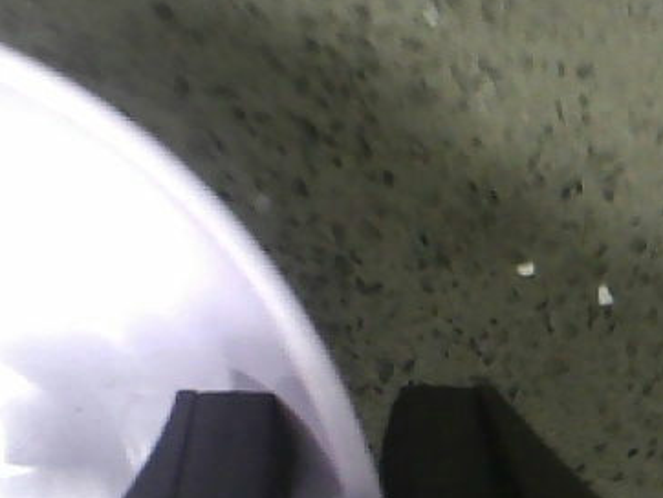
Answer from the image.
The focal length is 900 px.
<question>Please tell me whether the point at (510, 434) or the point at (451, 293) is farther from the camera.</question>
<answer>The point at (451, 293).</answer>
<question>Please identify which of the point at (273, 396) and the point at (380, 326) is nearest the camera.</question>
<answer>The point at (273, 396).</answer>
<question>Estimate the camera's range to the point at (226, 352). (in mm)</question>
<answer>128 millimetres.</answer>
<question>How far away does the point at (282, 464) sit from the point where this was shot? (in mm)</question>
<answer>98 millimetres.</answer>
